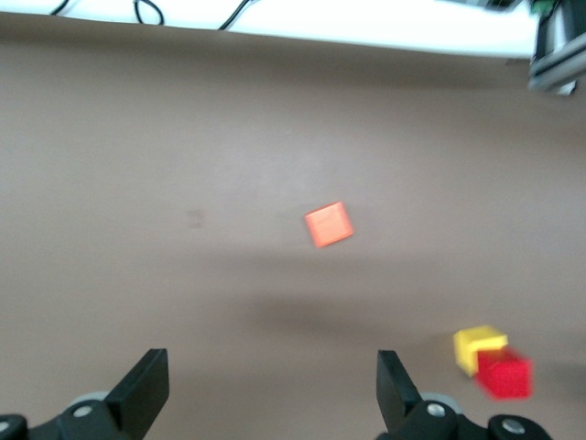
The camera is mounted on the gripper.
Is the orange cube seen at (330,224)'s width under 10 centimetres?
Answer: yes
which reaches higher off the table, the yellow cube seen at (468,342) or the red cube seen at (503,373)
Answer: the red cube
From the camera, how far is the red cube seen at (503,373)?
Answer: 46.6 centimetres
